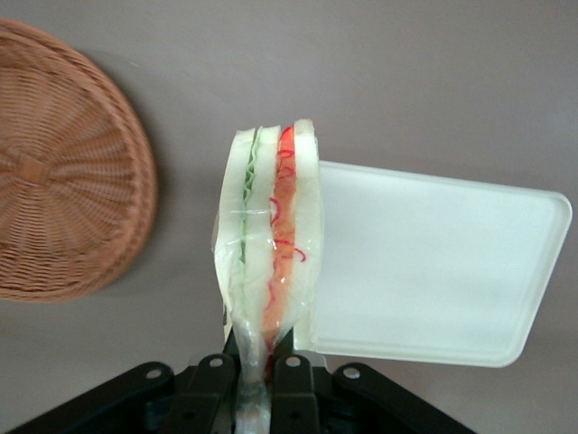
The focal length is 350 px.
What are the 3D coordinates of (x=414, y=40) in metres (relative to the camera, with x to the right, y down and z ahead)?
(0.139, -0.206, 0.395)

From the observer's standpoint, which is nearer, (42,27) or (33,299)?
(42,27)

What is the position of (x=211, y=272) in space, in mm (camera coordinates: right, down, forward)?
(-105, 67, 462)

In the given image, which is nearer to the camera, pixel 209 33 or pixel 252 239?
pixel 252 239

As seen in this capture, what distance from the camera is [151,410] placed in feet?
0.339

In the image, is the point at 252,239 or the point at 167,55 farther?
the point at 167,55

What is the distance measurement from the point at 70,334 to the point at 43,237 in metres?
0.145

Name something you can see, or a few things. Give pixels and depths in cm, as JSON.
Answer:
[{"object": "sandwich", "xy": [271, 244], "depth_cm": 15.4}]

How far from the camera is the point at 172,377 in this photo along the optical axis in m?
0.112

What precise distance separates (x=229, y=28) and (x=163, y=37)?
7.3 cm

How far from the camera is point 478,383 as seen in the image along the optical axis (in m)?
0.541

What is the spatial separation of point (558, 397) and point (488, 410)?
113 mm

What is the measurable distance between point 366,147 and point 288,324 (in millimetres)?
327

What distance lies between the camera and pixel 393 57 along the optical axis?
1.309 feet

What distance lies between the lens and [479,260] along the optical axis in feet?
1.570

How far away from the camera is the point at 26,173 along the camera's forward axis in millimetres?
399

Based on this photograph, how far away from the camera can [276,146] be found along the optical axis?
0.616 feet

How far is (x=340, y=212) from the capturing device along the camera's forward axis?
0.447 metres
